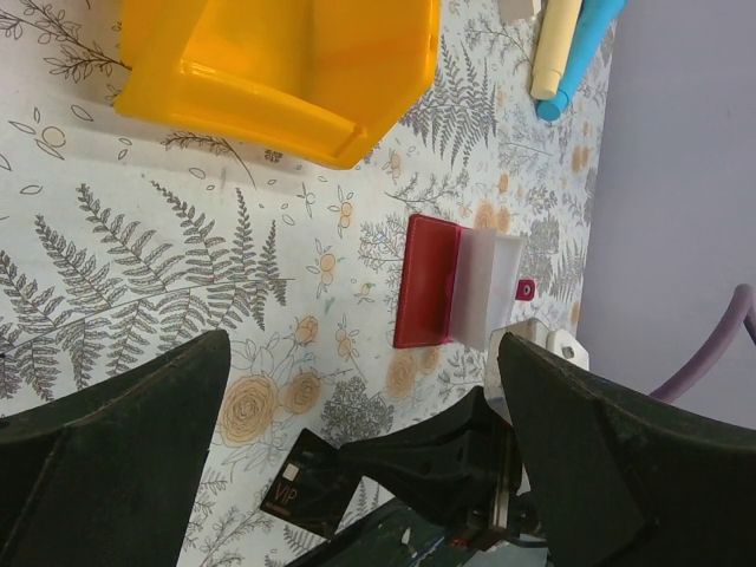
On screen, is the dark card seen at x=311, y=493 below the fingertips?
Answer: yes
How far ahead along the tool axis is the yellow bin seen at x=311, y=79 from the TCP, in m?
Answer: 0.167 meters
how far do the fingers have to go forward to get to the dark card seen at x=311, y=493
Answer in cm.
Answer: 1.0 centimeters
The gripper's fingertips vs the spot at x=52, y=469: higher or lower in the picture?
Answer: higher
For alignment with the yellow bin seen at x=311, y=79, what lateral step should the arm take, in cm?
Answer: left 3.0 centimeters
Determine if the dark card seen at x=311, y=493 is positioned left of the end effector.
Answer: yes
